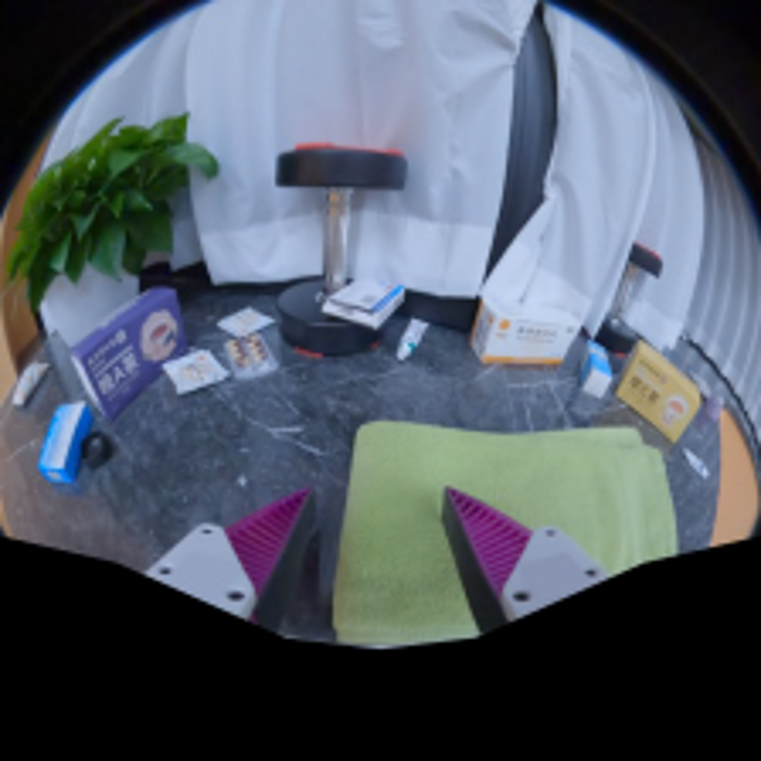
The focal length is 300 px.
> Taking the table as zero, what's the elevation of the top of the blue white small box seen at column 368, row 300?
It reaches 0.077 m.
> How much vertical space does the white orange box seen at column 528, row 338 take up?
It's 0.078 m tall.
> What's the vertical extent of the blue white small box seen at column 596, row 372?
I'd say 0.044 m.
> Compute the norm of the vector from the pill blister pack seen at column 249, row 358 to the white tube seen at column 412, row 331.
I'd say 0.242 m.
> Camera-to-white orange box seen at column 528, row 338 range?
The depth is 0.397 m.
